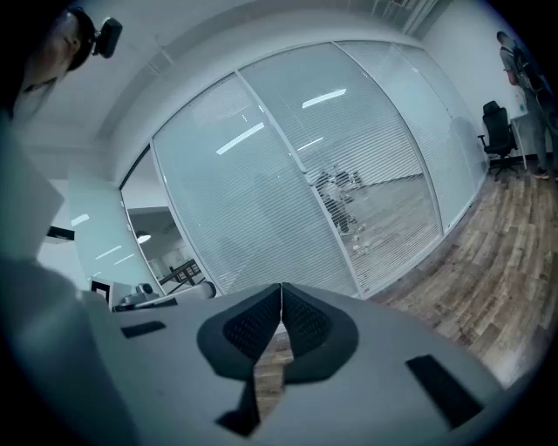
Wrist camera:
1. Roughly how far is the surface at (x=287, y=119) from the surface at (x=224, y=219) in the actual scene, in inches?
My estimate is 37.5 in.
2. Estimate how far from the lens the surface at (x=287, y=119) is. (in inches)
Estimated at 35.1 in.
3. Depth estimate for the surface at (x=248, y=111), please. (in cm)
About 90.8 cm.
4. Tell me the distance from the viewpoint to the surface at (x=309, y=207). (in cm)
The surface at (x=309, y=207) sits about 95.5 cm away.
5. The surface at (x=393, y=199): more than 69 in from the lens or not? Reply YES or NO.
NO
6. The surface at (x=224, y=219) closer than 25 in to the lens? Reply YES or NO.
NO
